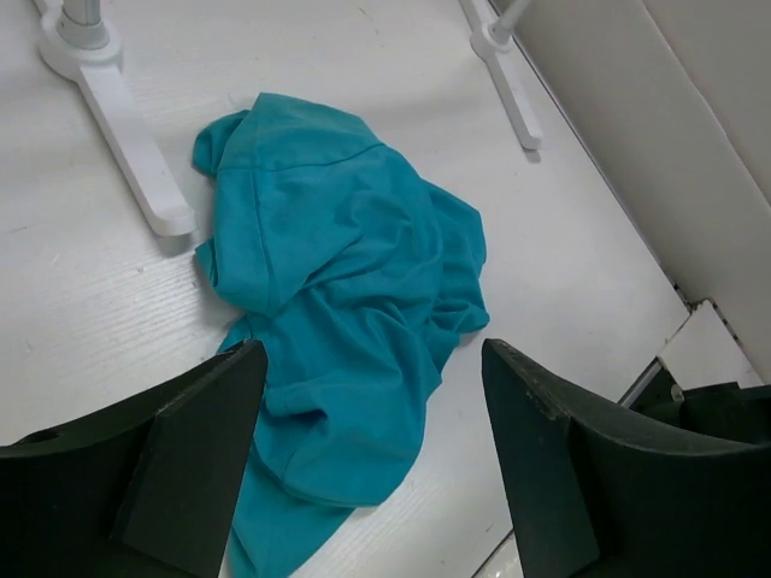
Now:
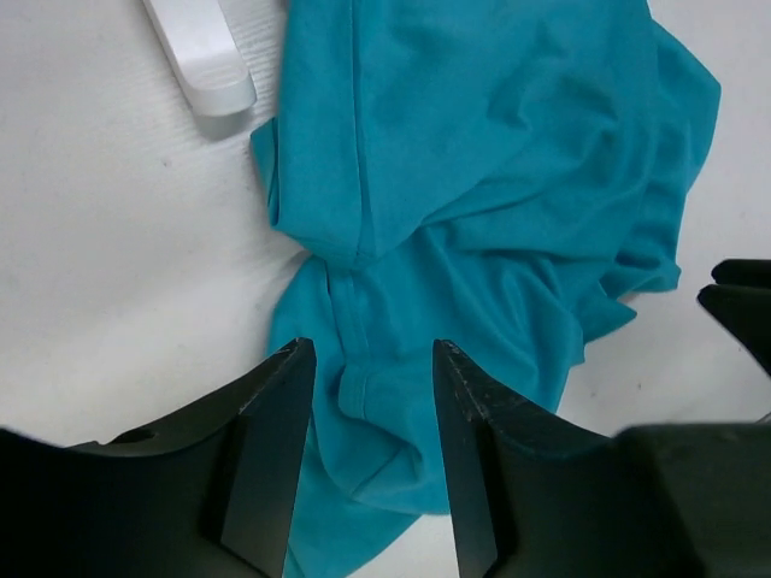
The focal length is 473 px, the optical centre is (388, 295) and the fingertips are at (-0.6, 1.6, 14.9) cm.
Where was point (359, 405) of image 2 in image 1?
[282, 405]
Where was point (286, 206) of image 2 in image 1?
[222, 274]
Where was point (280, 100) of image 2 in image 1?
[213, 225]
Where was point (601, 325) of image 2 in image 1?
[441, 349]
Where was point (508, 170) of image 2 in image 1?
[354, 250]
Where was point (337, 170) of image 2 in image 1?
[251, 254]
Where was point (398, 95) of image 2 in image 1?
[282, 216]
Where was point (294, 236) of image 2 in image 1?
[228, 294]
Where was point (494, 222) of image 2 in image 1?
[353, 283]
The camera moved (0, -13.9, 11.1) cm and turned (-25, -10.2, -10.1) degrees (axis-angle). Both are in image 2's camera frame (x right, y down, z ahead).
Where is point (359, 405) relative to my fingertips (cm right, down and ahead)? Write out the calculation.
In image 1: (282, 405)
Lens distortion: small
With the camera's turn undone = (282, 405) rotated by (25, 10.2, 10.1) degrees = (370, 183)
Disparity in y = 183 - 405 = -222 px
Pixels from centre = 183 - 295 = -112 px
Depth = (focal length * move down - pixels from centre * move ahead) / disparity = (473 * (-13.9) - (-112) * 11.1) / (-222) = (-6574.7 - (-1243.2)) / (-222) = -5331.5 / (-222) = 24.0 cm
Right of the camera = (x - centre x) * depth / focal length = (359 - 388) * 24.0 / 473 = -1.5 cm
Down from the camera = (y - centre y) * depth / focal length = (405 - 295) * 24.0 / 473 = 5.6 cm
Offset = (right, down, depth) - fingertips = (-1.5, 5.6, 24.0) - (-0.6, 1.6, 14.9) = (-0.9, 4.0, 9.1) cm
If I closed now, would that point be between the fingertips? no
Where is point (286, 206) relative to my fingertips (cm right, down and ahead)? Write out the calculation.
In image 1: (222, 274)
Lens distortion: small
With the camera's turn undone = (222, 274) rotated by (25, 10.2, 10.1) degrees = (323, 30)
Disparity in y = 30 - 206 = -176 px
Pixels from centre = 30 - 295 = -265 px
Depth = (focal length * move down - pixels from centre * move ahead) / disparity = (473 * (-13.9) - (-265) * 11.1) / (-176) = (-6574.7 - (-2941.5)) / (-176) = -3633.2 / (-176) = 20.6 cm
Right of the camera = (x - centre x) * depth / focal length = (286 - 388) * 20.6 / 473 = -4.4 cm
Down from the camera = (y - centre y) * depth / focal length = (206 - 295) * 20.6 / 473 = -3.9 cm
Offset = (right, down, depth) - fingertips = (-4.4, -3.9, 20.6) - (-0.6, 1.6, 14.9) = (-3.8, -5.5, 5.7) cm
If I closed now, would that point be between the fingertips? no
